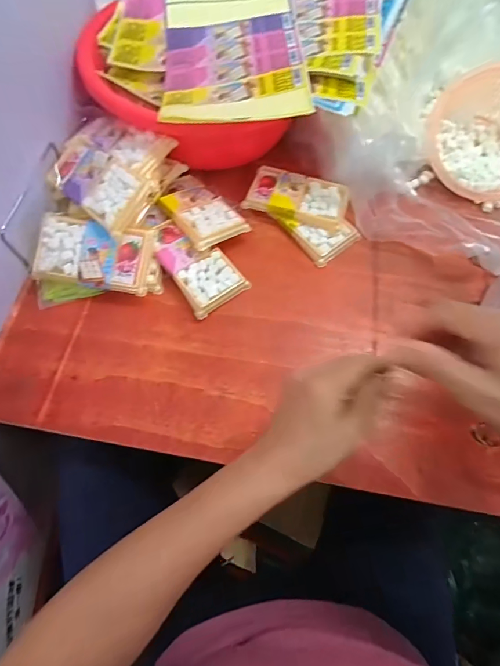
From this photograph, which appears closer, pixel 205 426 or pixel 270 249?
pixel 205 426

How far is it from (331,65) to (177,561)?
51.5 centimetres

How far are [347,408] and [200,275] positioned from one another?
0.807 ft

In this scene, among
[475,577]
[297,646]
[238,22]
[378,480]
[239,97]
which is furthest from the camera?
[475,577]

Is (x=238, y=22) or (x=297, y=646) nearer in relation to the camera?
(x=297, y=646)

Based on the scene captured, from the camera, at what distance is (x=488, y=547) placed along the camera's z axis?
92.0 centimetres

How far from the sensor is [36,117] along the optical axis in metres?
0.630

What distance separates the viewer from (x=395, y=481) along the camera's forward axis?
0.378m

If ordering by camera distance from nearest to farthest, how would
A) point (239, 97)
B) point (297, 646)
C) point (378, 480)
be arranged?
point (297, 646), point (378, 480), point (239, 97)

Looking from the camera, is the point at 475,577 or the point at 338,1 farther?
the point at 475,577

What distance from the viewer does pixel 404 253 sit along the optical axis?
0.492 meters

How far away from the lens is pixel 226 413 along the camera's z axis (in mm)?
397

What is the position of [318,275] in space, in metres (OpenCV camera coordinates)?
(0.088, -0.075, 0.468)

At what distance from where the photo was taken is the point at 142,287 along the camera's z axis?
0.429m

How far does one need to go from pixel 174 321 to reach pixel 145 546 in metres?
0.232

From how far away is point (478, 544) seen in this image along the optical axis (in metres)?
0.931

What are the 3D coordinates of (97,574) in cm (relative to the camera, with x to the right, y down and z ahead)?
(-10.6, 16.7, 26.6)

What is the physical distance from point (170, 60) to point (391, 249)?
38.7 cm

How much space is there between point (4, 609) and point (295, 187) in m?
0.657

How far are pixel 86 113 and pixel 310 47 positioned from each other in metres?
0.301

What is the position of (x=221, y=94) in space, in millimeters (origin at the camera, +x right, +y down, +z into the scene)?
(-35, -289, 425)

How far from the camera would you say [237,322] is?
0.445 meters

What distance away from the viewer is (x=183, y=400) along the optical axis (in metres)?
0.404
